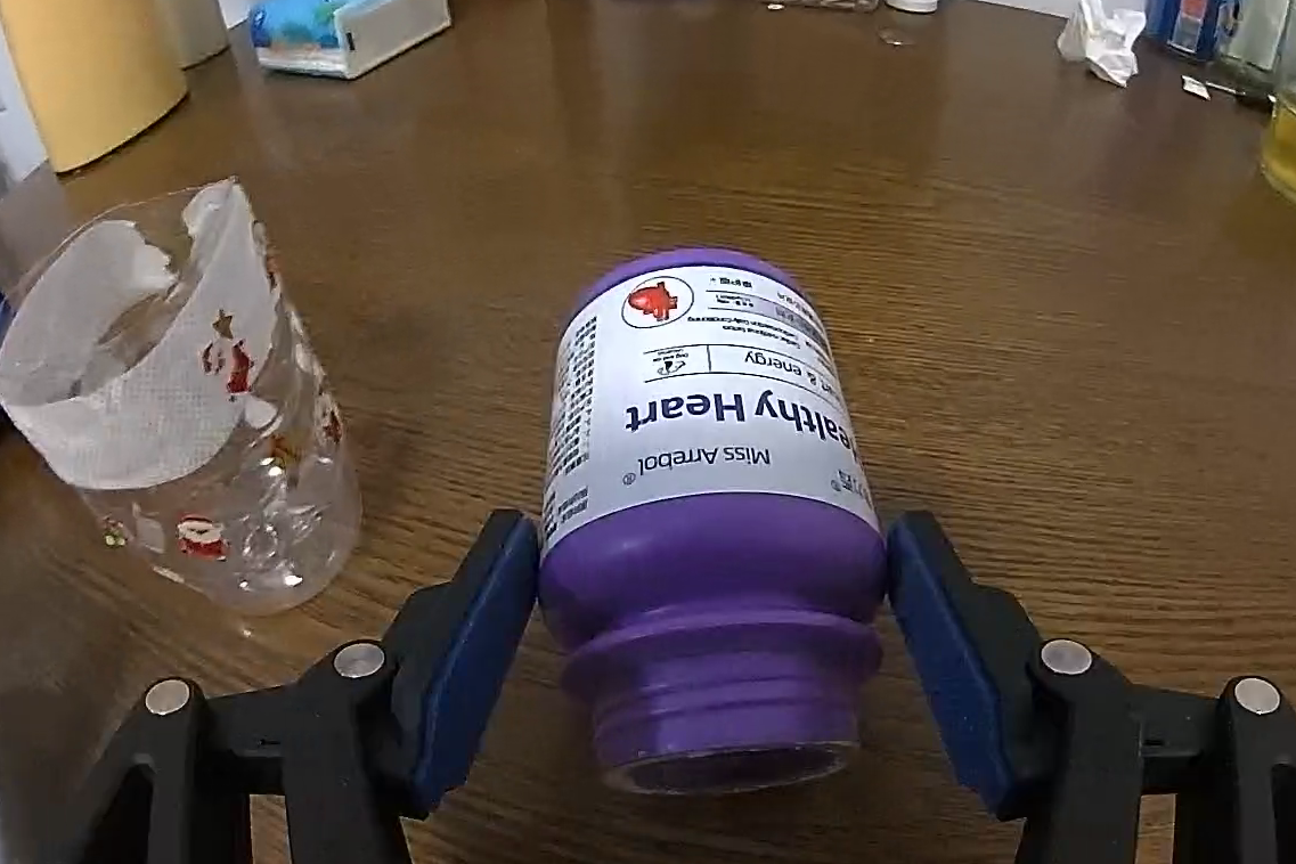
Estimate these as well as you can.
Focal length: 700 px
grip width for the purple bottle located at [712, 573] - 5.6 centimetres
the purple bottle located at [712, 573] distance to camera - 9.9 centimetres
